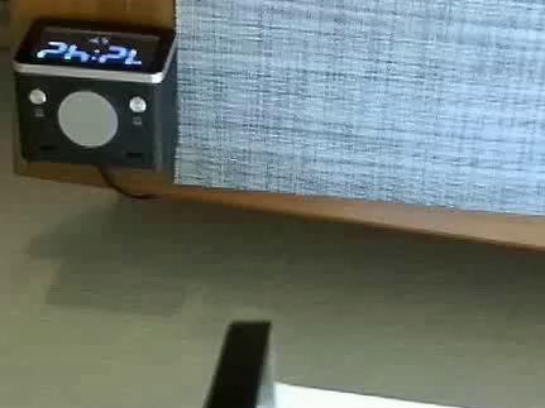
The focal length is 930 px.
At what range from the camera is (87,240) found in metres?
0.81

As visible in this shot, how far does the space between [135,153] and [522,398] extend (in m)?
0.33

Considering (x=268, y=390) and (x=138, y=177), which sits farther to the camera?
(x=138, y=177)

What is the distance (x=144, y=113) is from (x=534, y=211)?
0.992ft

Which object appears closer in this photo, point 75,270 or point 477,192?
point 477,192

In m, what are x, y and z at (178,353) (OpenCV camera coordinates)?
(-0.068, 0.110, 0.686)

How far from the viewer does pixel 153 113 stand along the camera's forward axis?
0.63m

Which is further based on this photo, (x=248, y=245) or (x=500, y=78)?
(x=248, y=245)

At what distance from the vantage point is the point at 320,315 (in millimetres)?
742

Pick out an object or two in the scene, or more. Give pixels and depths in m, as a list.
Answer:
- pale disc [87,120]: 0.632 m

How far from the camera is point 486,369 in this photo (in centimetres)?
69.8

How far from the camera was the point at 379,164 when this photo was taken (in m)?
0.70

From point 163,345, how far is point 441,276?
26.0cm

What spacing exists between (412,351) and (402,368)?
2.4 centimetres

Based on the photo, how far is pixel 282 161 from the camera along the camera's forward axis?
704 mm

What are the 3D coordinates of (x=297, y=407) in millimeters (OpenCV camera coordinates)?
(18, 144, 651)

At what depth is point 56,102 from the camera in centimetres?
62.8

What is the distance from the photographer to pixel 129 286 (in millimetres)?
756
